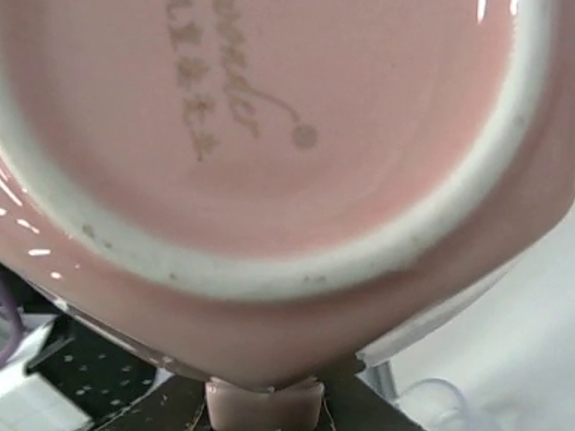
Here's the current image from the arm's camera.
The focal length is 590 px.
Pixel (295, 63) — depth? Use millimetres. No need to be exact. Reply in plain English.
Answer: The depth is 74 millimetres.
Which object lies further away from the lens, pixel (59, 56) or pixel (524, 299)? Reply in plain English.
Answer: Pixel (524, 299) is further away.
Is pixel (490, 256) less than 190 millimetres from the camera? Answer yes or no.
Answer: Yes
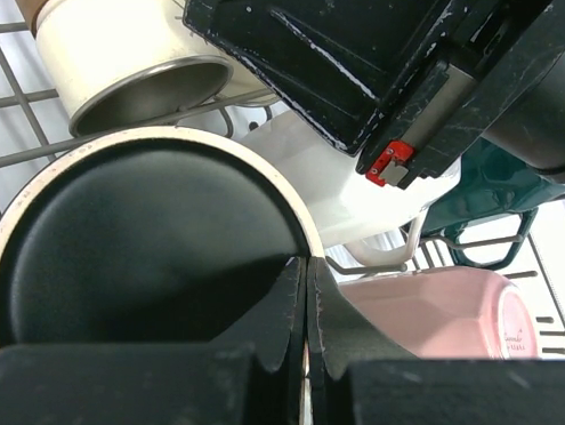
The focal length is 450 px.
Pixel (475, 422) — depth? Use millimetres. No need to be exact. Reply in plain English.
Answer: The depth is 30 millimetres.
Which object lies further away from the lens, pixel (413, 345) or pixel (441, 47)? Reply in plain English.
Answer: Pixel (413, 345) is further away.
Is pixel (199, 149) less than 300 millimetres from the camera? Answer yes or no.
Answer: Yes
